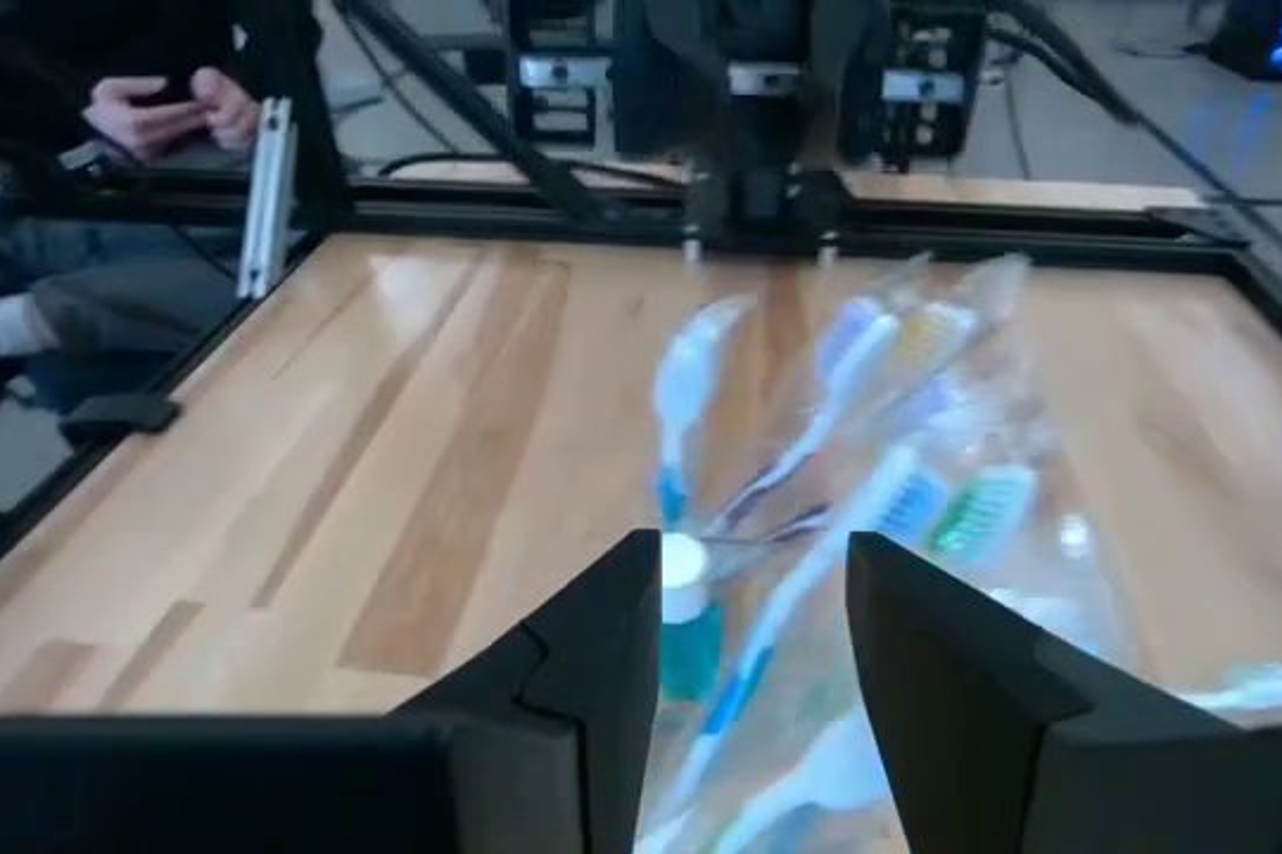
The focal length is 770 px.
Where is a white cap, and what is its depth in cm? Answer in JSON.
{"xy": [684, 553], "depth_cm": 24.8}
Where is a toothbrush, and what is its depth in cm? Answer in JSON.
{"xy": [896, 506], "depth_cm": 16.6}
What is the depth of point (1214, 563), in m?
0.369
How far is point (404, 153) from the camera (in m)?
0.677
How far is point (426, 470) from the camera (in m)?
0.413
